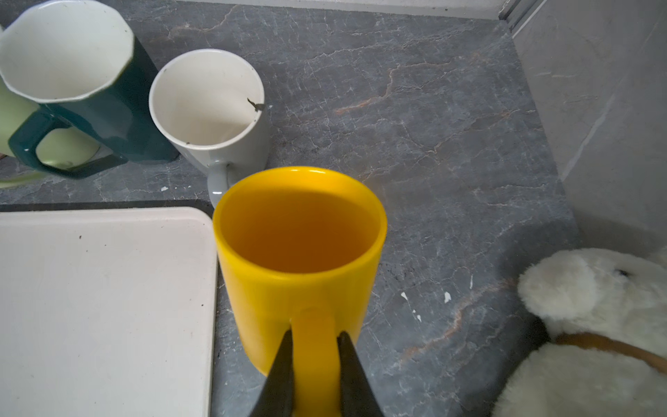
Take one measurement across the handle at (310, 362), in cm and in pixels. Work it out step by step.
True size ≈ 1.2 cm
Edge pixels: (293, 363), (340, 361)
Size in the image = √((340 - 293)² + (363 - 361)²) = 47 px
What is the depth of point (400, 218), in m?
0.272
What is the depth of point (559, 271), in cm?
21.6
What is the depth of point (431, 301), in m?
0.250
